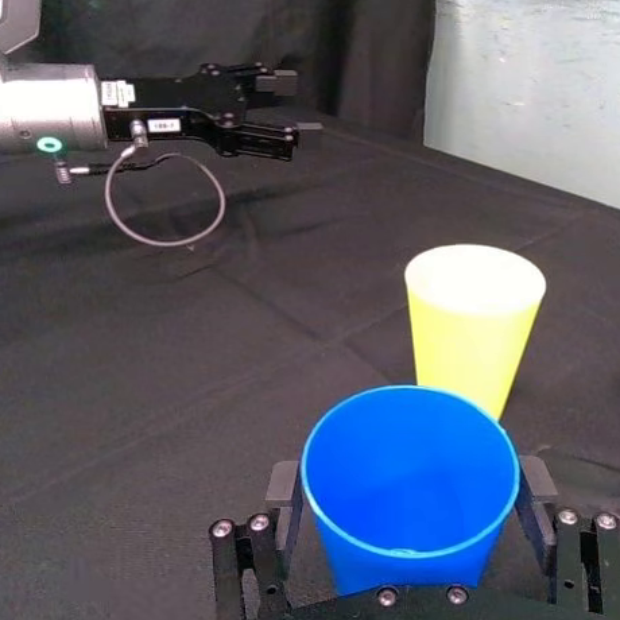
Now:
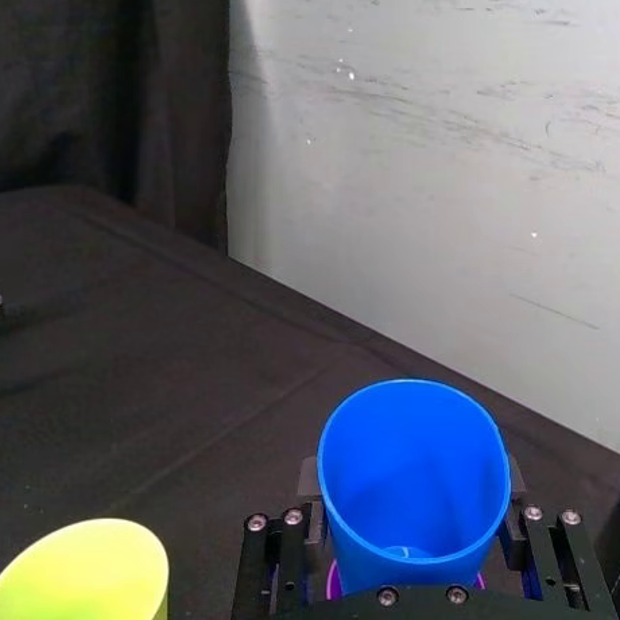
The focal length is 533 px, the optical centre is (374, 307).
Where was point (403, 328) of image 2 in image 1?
hidden
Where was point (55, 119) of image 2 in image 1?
[283, 42]
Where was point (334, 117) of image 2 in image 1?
[534, 30]
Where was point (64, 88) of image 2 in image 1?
[292, 12]
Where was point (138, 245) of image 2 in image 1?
[361, 144]
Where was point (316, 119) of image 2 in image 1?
[513, 34]
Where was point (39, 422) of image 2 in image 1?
[328, 249]
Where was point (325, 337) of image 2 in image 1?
[556, 206]
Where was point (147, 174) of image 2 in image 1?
[348, 99]
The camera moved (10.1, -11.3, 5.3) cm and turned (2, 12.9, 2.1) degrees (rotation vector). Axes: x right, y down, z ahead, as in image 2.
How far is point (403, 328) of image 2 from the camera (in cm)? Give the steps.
Same point in image 1: hidden, so can't triangulate
Depth ≈ 85.6 cm
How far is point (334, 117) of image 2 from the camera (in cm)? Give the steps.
Same point in image 1: (534, 30)
Lens distortion: small
With the camera's turn undone = (534, 30) rotated by (-2, -12.9, -2.1) degrees = (399, 60)
Shift in x = 399 - 334 = 65 px
Pixels from centre = 399 - 374 = 25 px
Depth = (focal length * move right - pixels from centre * move ahead) / shift = (533 * 10.1 - 25 * 5.3) / 65 = (5383.3 - 132.5) / 65 = 5250.8 / 65 = 80.8 cm
